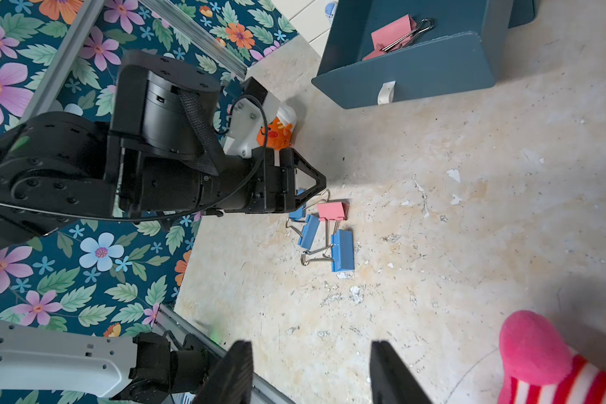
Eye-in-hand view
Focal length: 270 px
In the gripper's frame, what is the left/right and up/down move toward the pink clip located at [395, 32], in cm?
Right: 10.2 centimetres, up: 11.4 centimetres

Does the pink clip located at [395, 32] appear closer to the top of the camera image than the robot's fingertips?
Yes

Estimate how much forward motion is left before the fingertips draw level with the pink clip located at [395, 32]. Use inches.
12.1 inches

